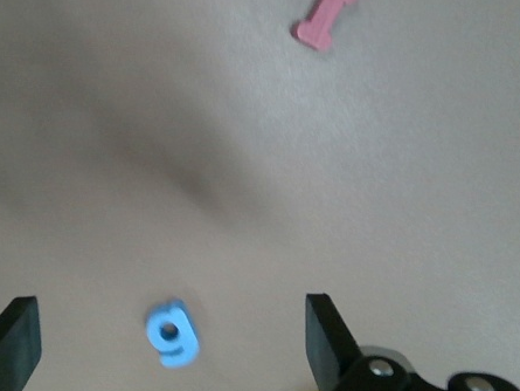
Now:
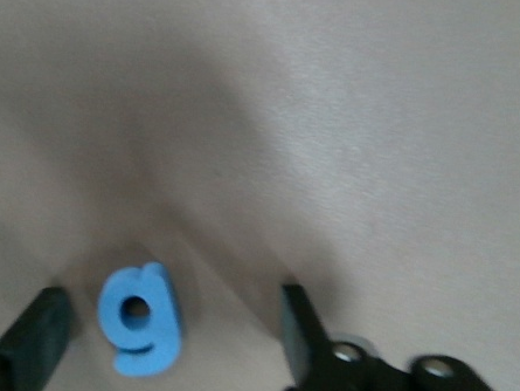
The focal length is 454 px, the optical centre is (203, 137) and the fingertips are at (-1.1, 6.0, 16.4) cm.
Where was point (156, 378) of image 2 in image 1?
[188, 365]
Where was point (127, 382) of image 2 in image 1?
[170, 371]
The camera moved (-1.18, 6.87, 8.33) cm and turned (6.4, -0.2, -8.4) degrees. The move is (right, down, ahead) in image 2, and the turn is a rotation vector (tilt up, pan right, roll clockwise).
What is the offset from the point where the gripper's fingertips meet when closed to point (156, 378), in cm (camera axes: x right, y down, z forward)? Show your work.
Same point in image 1: (188, 365)
Lens distortion: small
With the camera's turn undone = (188, 365) rotated by (-6.4, 0.2, 8.4) degrees = (149, 427)
Shift in y = 427 - 378 = 49 px
Pixels from centre = 427 - 137 = 290 px
Depth = (focal length * move down - pixels from centre * move ahead) / shift = (454 * 6.87 - 290 * 8.33) / 49 = (3118.98 - 2415.7) / 49 = 703.28 / 49 = 14.4 cm
Right of the camera = (x - centre x) * depth / focal length = (156 - 203) * 14.4 / 454 = -1.5 cm
Down from the camera = (y - centre y) * depth / focal length = (378 - 137) * 14.4 / 454 = 7.6 cm
From the fingertips = (right, down, depth) - fingertips = (-1.5, 7.6, 14.4) - (-1.1, 6.0, 16.4) = (-0.4, 1.6, -2.0) cm
Would closing now pinch that exact spot? maybe
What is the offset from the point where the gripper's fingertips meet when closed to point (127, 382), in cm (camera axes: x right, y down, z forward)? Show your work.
Same point in image 1: (170, 371)
Lens distortion: small
With the camera's turn undone = (170, 371) rotated by (-6.4, 0.2, 8.4) degrees = (129, 431)
Shift in y = 431 - 382 = 49 px
Pixels from centre = 431 - 137 = 294 px
Depth = (focal length * move down - pixels from centre * move ahead) / shift = (454 * 6.87 - 294 * 8.33) / 49 = (3118.98 - 2449.02) / 49 = 669.96 / 49 = 13.7 cm
Right of the camera = (x - centre x) * depth / focal length = (127 - 203) * 13.7 / 454 = -2.3 cm
Down from the camera = (y - centre y) * depth / focal length = (382 - 137) * 13.7 / 454 = 7.4 cm
From the fingertips = (right, down, depth) - fingertips = (-2.3, 7.4, 13.7) - (-1.1, 6.0, 16.4) = (-1.2, 1.4, -2.7) cm
Would closing now pinch that exact spot? maybe
